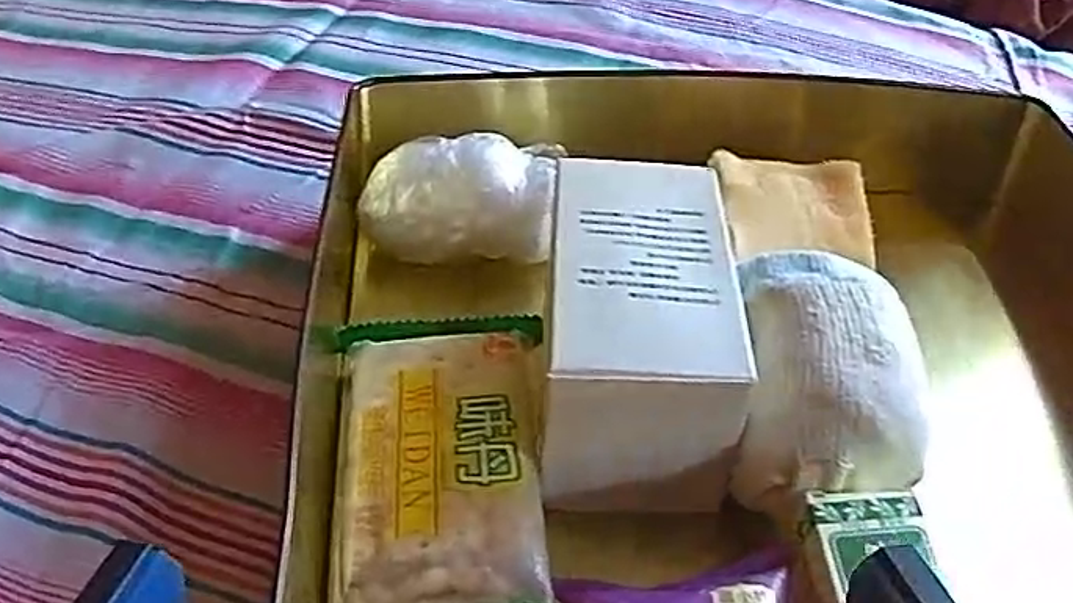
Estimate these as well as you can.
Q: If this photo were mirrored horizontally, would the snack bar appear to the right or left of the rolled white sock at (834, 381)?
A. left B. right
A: B
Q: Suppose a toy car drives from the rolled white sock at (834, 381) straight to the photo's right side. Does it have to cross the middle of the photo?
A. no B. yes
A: A
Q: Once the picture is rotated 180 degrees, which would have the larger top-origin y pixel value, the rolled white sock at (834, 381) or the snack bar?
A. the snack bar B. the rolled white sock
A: B
